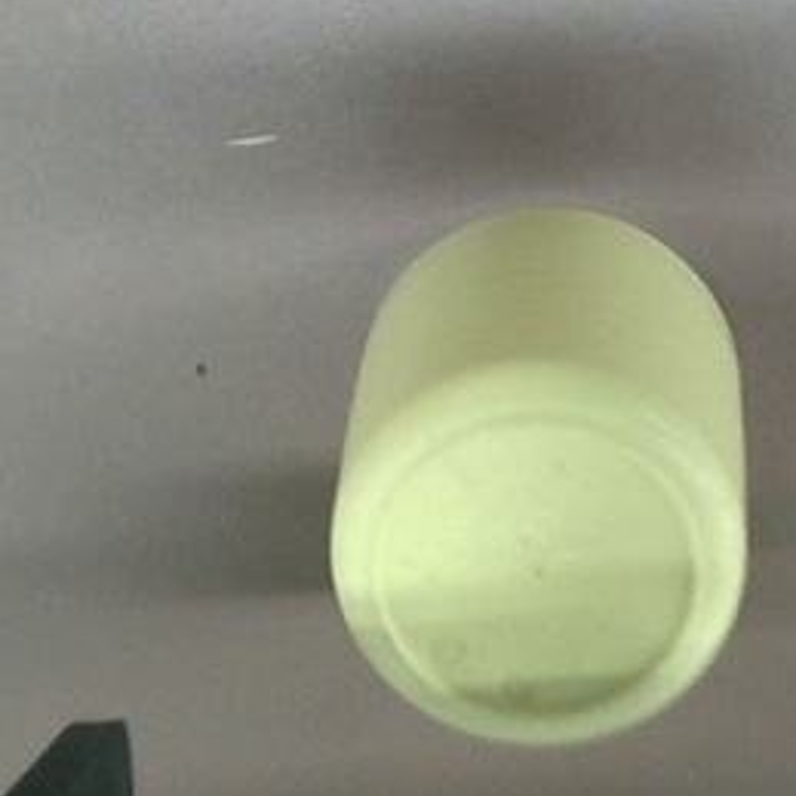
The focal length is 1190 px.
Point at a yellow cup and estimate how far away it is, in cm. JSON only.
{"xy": [542, 548], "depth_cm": 15.6}
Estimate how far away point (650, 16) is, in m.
0.222
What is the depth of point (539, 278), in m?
0.177
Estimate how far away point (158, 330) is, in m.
0.236
